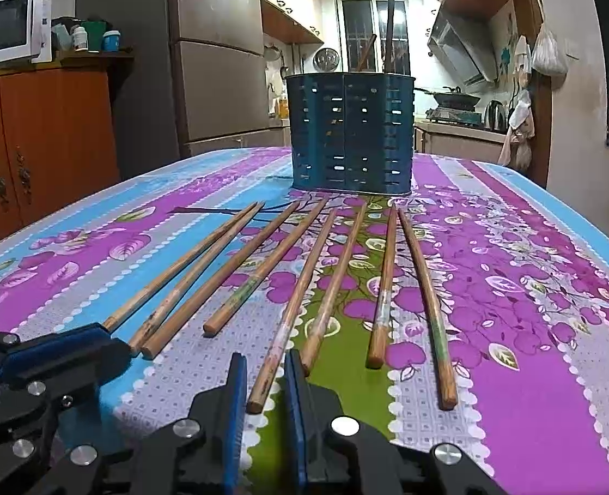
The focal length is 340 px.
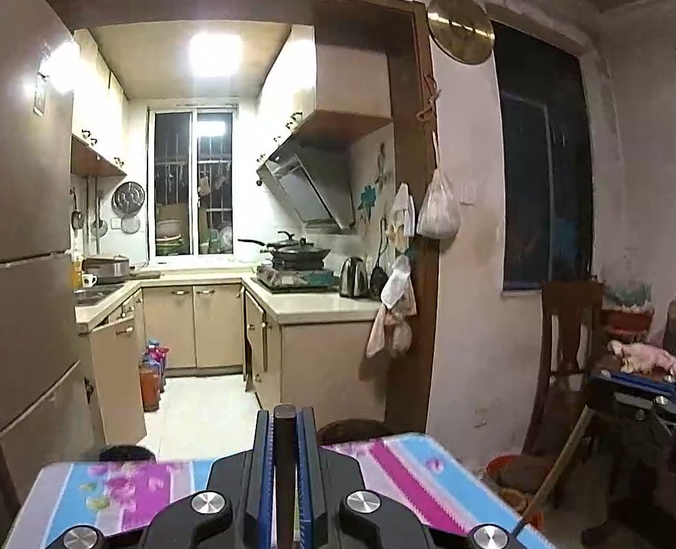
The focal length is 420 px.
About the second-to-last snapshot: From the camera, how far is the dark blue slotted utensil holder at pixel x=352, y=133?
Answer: ~35.7 cm
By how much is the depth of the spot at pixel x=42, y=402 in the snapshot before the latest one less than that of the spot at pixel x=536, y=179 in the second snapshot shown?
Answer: 180.0 cm
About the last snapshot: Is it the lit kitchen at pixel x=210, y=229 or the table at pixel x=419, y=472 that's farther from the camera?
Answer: The lit kitchen
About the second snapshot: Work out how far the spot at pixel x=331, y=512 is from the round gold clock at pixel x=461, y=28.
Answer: ~194.4 cm
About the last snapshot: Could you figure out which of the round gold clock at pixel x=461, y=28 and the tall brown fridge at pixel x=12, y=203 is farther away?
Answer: The round gold clock
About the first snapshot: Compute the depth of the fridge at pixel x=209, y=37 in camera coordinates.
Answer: ~96.4 cm
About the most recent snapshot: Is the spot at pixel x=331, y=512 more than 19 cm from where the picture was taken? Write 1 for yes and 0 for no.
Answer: 0
